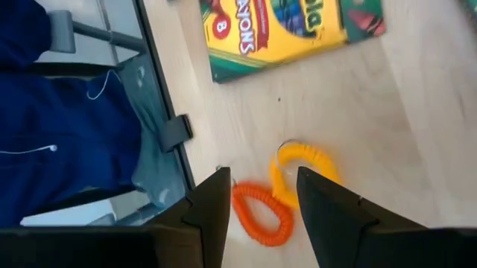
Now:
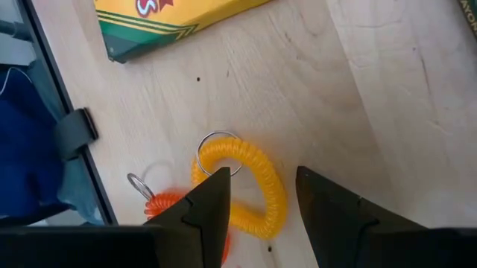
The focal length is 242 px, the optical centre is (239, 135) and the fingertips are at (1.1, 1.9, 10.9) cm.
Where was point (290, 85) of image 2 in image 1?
[352, 108]
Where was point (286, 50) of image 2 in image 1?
[351, 83]
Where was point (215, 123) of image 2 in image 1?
[289, 132]
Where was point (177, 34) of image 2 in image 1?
[266, 67]
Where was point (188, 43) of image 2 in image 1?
[274, 73]
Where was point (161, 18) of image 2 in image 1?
[256, 56]
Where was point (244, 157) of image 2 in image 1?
[313, 159]
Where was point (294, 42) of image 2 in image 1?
[358, 78]
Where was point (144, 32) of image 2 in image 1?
[242, 65]
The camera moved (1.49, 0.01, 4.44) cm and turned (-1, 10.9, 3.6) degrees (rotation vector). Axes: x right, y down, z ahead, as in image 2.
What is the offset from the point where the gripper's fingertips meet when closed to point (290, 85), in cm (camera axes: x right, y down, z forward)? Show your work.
Match in image 1: (352, 108)
Lens distortion: small
Without the rotation = (352, 108) rotated by (1, -10.9, -3.6) degrees = (298, 100)
Parallax in y = 100 − 85 = 15 px
Pixels from centre = 100 − 135 = -35 px
Depth = (focal length × move down − pixels from centre × move ahead) / parallax = (242 × 0.01 − (-35) × 4.44) / 15 = (2.42 − (-155.4)) / 15 = 157.82 / 15 = 10.5 cm
Right of the camera = (x − centre x) × depth / focal length = (290 − 239) × 10.5 / 242 = 2.2 cm
Down from the camera = (y − centre y) × depth / focal length = (85 − 135) × 10.5 / 242 = -2.2 cm
Offset = (right, down, depth) − fingertips = (2.2, -2.2, 10.5) − (1.1, 1.9, 10.9) = (1.1, -4.1, -0.4) cm
Would the fingertips close on that exact spot? no
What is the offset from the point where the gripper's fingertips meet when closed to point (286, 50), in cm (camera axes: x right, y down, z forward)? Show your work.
Match in image 1: (351, 83)
Lens distortion: small
Without the rotation = (351, 83) rotated by (1, -10.9, -3.6) degrees = (296, 77)
Parallax in y = 77 − 50 = 27 px
Pixels from centre = 77 − 135 = -58 px
Depth = (focal length × move down − pixels from centre × move ahead) / parallax = (242 × 0.01 − (-58) × 4.44) / 27 = (2.42 − (-257.52)) / 27 = 259.94 / 27 = 9.6 cm
Right of the camera = (x − centre x) × depth / focal length = (286 − 239) × 9.6 / 242 = 1.9 cm
Down from the camera = (y − centre y) × depth / focal length = (50 − 135) × 9.6 / 242 = -3.4 cm
Offset = (right, down, depth) − fingertips = (1.9, -3.4, 9.6) − (1.1, 1.9, 10.9) = (0.8, -5.3, -1.3) cm
Would the fingertips close on that exact spot? no
